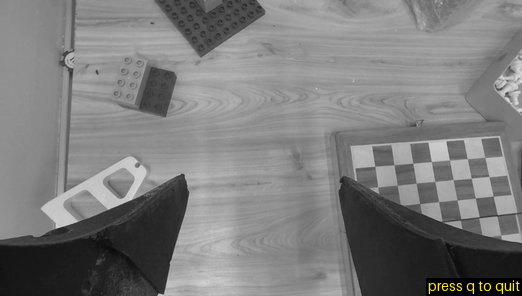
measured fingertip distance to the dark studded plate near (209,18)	34.8 centimetres
